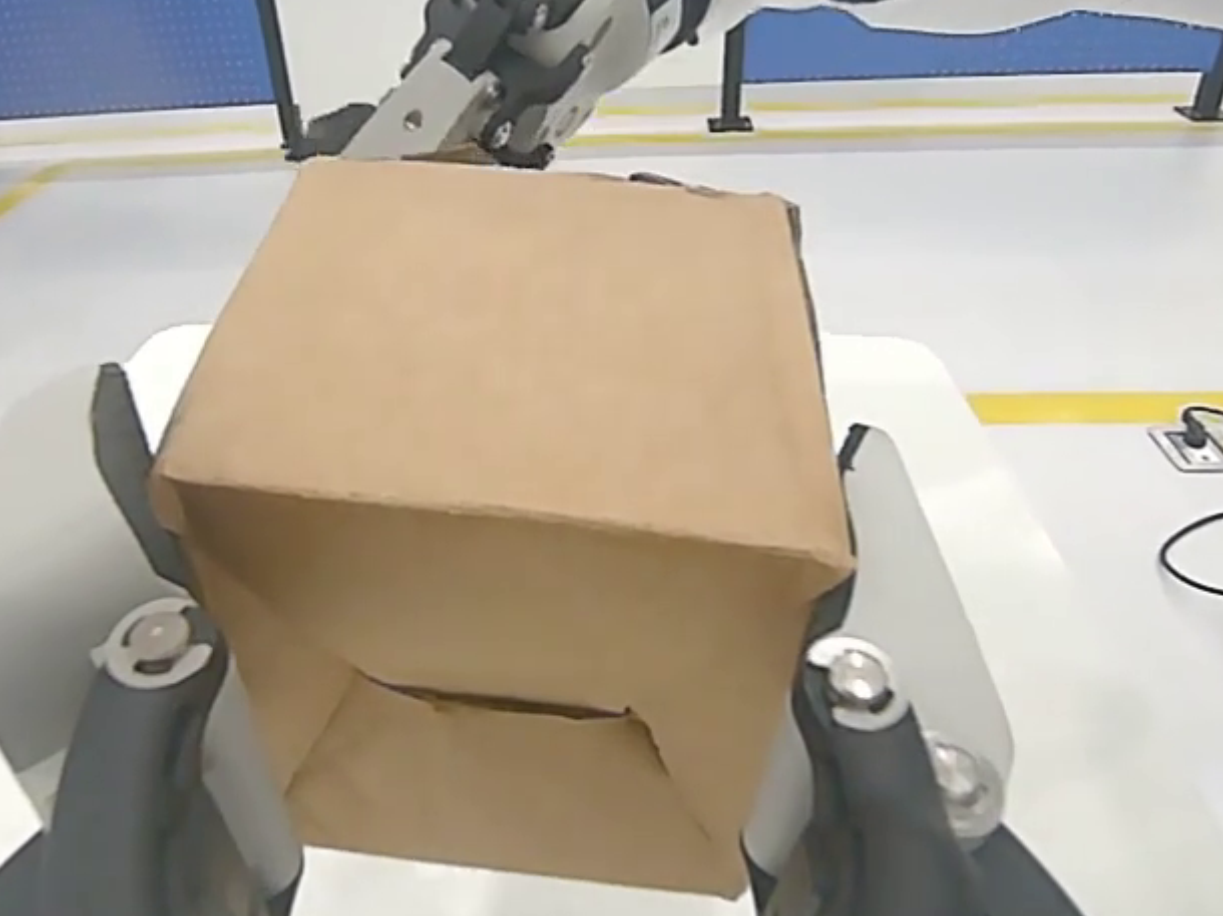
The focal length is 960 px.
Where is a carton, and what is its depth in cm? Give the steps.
Position in the image: (514, 411)
Opposite edges: (150, 481), (852, 557)
Apparent size = sqrt((852 - 150)**2 + (557 - 481)**2) = 706 px
Physical size ~ 7.4 cm
Distance from the camera = focal length * physical size / apparent size = 960 * 7.4 / 706 = 10.1 cm
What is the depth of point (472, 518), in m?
0.10
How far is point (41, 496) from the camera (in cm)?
9.1
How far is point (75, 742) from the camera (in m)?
0.08
